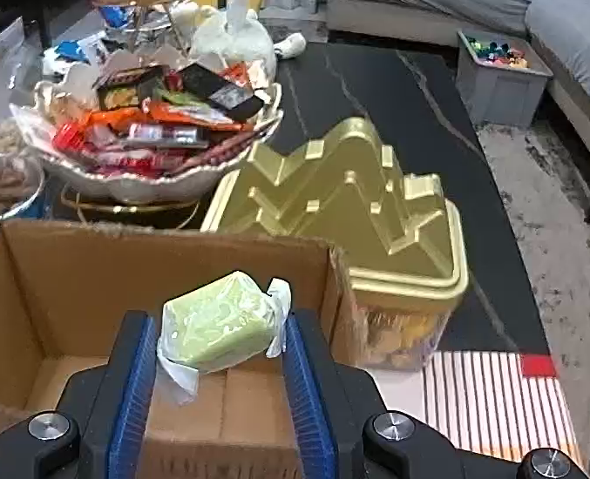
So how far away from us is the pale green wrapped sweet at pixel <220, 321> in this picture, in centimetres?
12.4 centimetres.
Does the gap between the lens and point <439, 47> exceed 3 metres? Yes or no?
No.
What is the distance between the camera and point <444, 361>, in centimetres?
46.0 centimetres.
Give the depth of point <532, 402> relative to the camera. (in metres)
0.429 metres.
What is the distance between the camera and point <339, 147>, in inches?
14.5 inches.
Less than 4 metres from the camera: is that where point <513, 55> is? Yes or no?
Yes.
